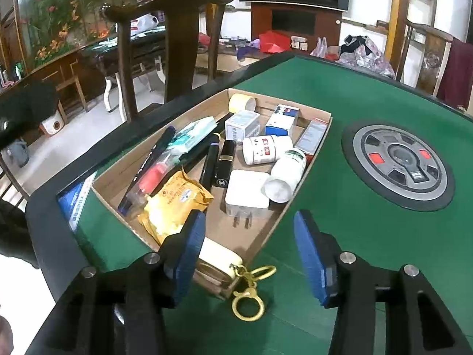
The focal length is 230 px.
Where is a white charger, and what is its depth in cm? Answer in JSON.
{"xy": [247, 189], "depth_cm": 23.6}
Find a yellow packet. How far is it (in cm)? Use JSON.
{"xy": [176, 202], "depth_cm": 20.9}
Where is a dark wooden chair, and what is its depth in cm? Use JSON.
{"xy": [172, 45], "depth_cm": 48.9}
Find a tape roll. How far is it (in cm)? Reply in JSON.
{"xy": [240, 103], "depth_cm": 37.1}
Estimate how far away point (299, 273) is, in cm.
19.1
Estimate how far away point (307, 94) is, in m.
0.486
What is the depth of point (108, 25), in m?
2.070
